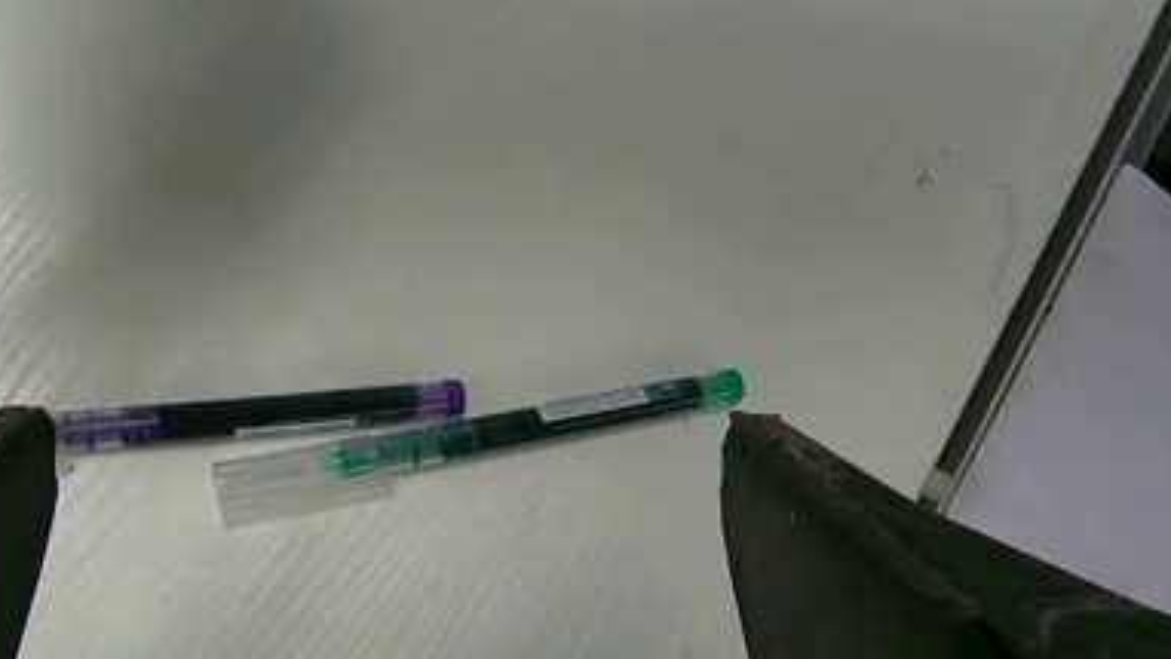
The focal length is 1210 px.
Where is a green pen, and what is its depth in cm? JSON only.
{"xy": [295, 482], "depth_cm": 29.5}
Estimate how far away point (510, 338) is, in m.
0.319
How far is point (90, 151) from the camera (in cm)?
30.6
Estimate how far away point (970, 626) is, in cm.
8.1
